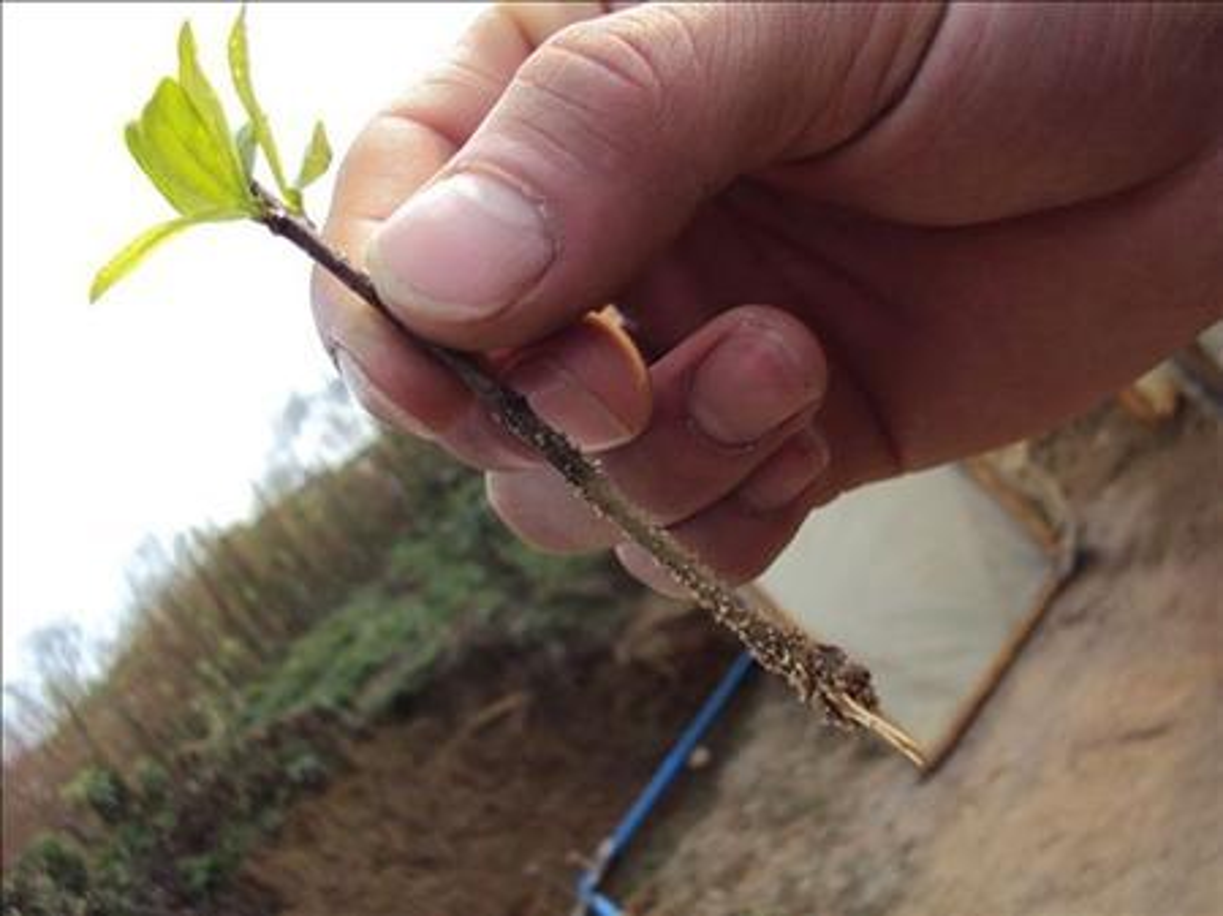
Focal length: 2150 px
Question: What is the direct line distance between the plant cutting @ (278, 207) and the brown stem @ (631, 520) in millimetres? Return JSON.
Answer: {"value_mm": 49}

Question: Looking at this photo, is the brown stem @ (631, 520) or the spot at pixel (664, 438) farther from where the picture was taken? Return JSON.
Answer: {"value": "spot at pixel (664, 438)"}

Question: I want to know how far the plant cutting is from the camera. Answer in millimetres. Return JSON.
Answer: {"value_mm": 219}

Question: In this image, is the spot at pixel (1121, 205) over 110 mm away from the camera? Return JSON.
Answer: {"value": true}

Question: Estimate depth: the spot at pixel (765, 33). Answer in millimetres. Return JSON.
Answer: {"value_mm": 248}

